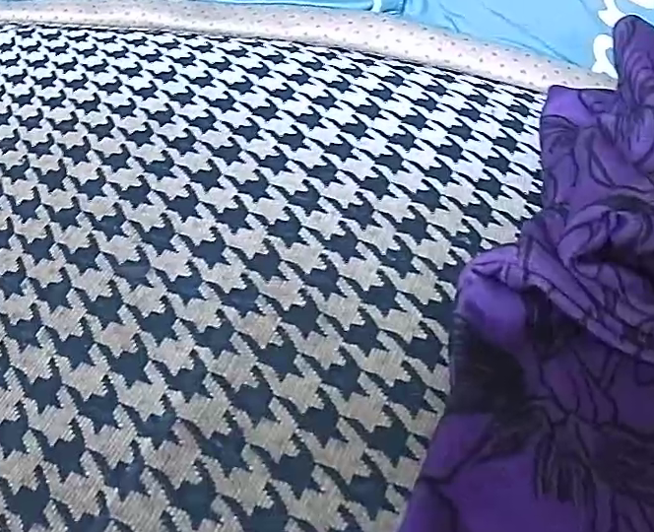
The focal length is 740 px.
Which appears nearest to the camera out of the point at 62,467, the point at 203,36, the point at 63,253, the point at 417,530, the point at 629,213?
the point at 417,530

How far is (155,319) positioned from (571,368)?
0.16 m

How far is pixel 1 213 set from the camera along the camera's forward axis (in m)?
0.33

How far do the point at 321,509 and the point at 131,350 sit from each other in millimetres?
98

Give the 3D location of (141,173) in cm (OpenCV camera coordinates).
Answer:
(-8.9, -4.7, 34.7)

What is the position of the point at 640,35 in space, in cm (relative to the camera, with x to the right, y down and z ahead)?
(15.4, -12.6, 34.1)

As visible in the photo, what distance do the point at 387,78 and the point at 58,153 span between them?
7.51 inches

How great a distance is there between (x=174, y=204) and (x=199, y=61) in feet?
0.49

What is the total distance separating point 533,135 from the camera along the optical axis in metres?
0.39

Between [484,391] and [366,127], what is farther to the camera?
[366,127]

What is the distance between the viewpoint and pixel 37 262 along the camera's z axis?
0.992 ft

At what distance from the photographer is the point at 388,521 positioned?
0.21m

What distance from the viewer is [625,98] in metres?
0.32

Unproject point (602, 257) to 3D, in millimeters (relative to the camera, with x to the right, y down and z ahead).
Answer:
(104, -6, 268)

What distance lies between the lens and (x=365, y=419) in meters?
0.25

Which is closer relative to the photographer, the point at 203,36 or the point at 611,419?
the point at 611,419

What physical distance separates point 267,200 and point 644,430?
18.8cm

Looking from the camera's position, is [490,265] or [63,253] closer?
[490,265]

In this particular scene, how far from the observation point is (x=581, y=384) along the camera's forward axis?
0.25m

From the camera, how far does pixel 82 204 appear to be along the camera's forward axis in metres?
0.33

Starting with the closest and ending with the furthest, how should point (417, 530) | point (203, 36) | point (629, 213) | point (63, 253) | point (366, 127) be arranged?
point (417, 530) < point (629, 213) < point (63, 253) < point (366, 127) < point (203, 36)

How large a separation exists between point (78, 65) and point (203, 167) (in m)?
0.16

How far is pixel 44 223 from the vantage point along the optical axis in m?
0.32
